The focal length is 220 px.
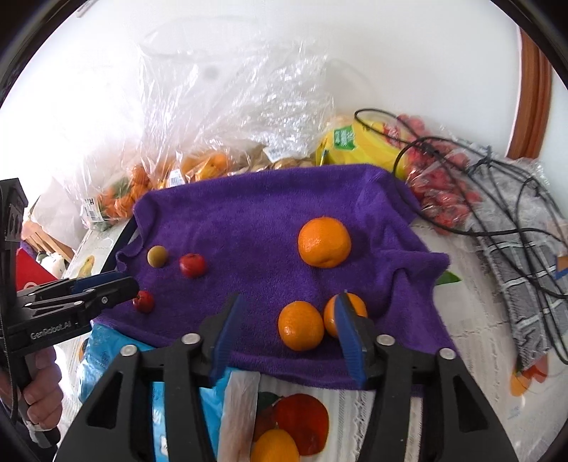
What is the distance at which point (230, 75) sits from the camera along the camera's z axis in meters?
0.206

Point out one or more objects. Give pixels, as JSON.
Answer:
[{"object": "checked cloth", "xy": [522, 291]}]

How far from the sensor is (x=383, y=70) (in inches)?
9.11

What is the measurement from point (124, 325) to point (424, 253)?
26.1cm

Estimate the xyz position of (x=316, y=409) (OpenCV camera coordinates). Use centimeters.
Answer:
(2.1, 11.9, 12.1)

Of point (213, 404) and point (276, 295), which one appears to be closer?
point (213, 404)

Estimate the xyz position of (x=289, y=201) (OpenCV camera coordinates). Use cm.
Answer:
(0.1, -4.7, 25.5)

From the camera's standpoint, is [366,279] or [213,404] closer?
[213,404]

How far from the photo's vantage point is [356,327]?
0.272 ft

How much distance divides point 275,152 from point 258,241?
115 millimetres

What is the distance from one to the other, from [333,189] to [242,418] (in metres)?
0.234

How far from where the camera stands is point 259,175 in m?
0.252

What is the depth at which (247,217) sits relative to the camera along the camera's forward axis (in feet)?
0.829

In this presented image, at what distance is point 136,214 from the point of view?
0.264 meters

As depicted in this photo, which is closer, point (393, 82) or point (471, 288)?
point (471, 288)

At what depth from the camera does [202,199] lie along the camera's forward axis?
27.9cm

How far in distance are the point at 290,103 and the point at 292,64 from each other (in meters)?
0.051

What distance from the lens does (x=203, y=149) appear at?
264 millimetres
